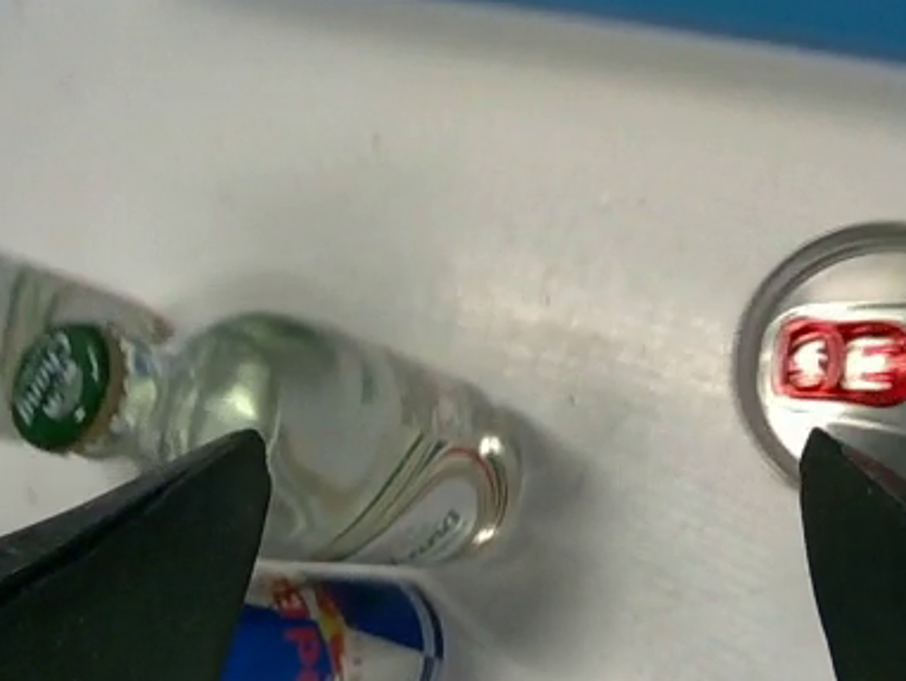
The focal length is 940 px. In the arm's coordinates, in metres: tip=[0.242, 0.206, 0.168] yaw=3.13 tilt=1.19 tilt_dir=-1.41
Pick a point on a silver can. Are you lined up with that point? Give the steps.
Silver can: pixel (888, 338)
Spot straight below the gripper: (758, 530)
Offset right in the image: about 0.054 m
Offset up in the image: about 0.021 m
Image right, in the arm's axes = (cos(yaw), sin(yaw)) = (cos(3.13), sin(3.13)) = (-1.000, 0.012)
Image up, in the arm's axes = (-sin(yaw), cos(yaw)) = (-0.012, -1.000)
Move = offset right * image right + offset up * image up = 0.054 * (-1.000, 0.012) + 0.021 * (-0.012, -1.000) = (-0.054, -0.020) m
Goal = tip + move = (0.242, 0.206) + (-0.054, -0.020) = (0.188, 0.186) m
Length of the move = sqrt((-0.054)^2 + (-0.020)^2) = 0.058 m
Lined up (within 0.02 m)? 0.058 >= 0.02, so no
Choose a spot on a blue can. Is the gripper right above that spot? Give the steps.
Blue can: pixel (330, 658)
Spot straight below the gripper: (758, 530)
Offset right in the image: about -0.107 m
Offset up in the image: about -0.037 m
Image right, in the arm's axes = (cos(yaw), sin(yaw)) = (cos(3.13), sin(3.13)) = (-1.000, 0.012)
Image up, in the arm's axes = (-sin(yaw), cos(yaw)) = (-0.012, -1.000)
Move = offset right * image right + offset up * image up = -0.107 * (-1.000, 0.012) + (-0.037) * (-0.012, -1.000) = (0.107, 0.036) m
Goal = tip + move = (0.242, 0.206) + (0.107, 0.036) = (0.349, 0.242) m
Length of the move = sqrt(0.107^2 + 0.036^2) = 0.113 m
Lined up (within 0.02 m)? 0.113 >= 0.02, so no
